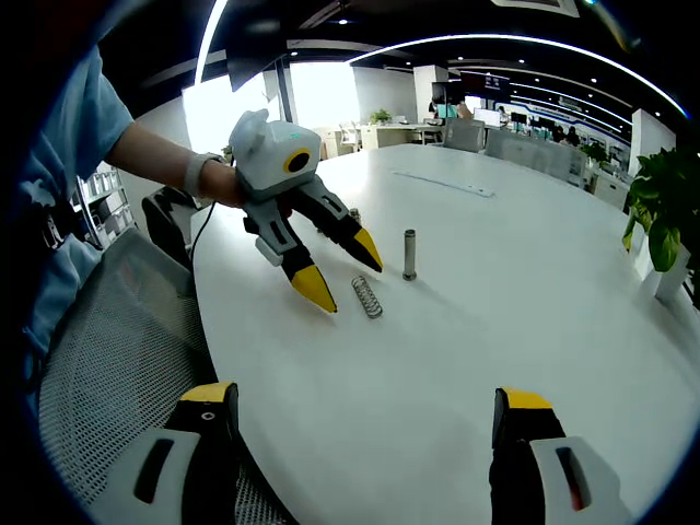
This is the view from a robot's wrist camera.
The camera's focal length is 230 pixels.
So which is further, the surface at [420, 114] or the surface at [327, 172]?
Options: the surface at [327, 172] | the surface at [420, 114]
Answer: the surface at [420, 114]
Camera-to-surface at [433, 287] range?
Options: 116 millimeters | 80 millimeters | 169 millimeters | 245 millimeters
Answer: 245 millimeters
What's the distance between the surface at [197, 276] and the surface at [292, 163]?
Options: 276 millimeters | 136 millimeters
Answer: 276 millimeters
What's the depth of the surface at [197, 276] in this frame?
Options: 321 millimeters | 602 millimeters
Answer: 321 millimeters
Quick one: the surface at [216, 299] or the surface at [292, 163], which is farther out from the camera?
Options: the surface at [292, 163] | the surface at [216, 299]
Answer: the surface at [216, 299]
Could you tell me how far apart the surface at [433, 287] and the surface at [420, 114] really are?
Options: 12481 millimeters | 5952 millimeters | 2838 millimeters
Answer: 5952 millimeters
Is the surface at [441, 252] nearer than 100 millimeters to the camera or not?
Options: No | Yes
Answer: No
